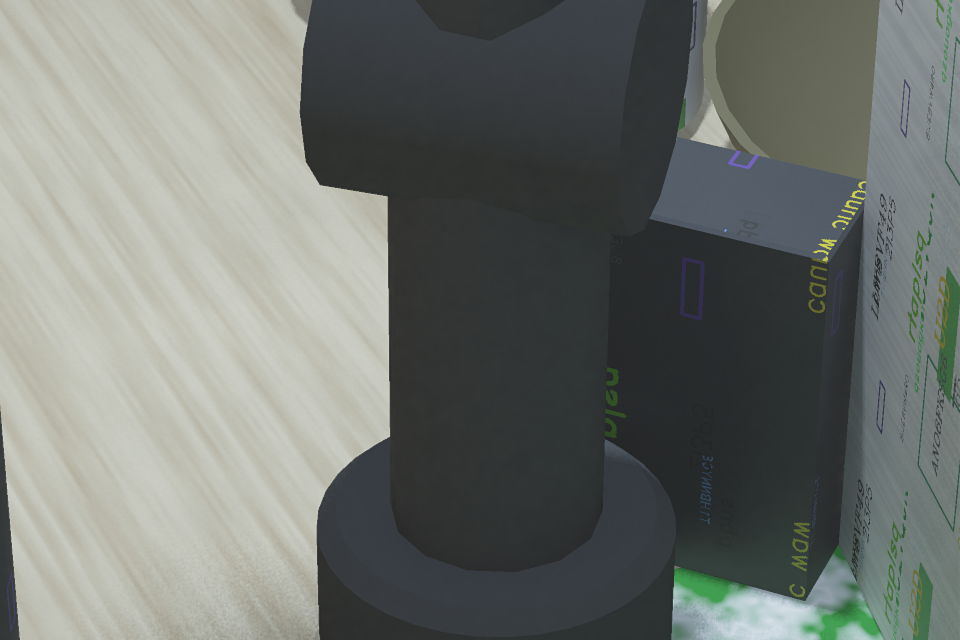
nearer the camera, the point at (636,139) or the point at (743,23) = The point at (636,139)
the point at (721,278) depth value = 29.3 in
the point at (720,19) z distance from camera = 35.2 in
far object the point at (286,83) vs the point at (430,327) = The point at (286,83)
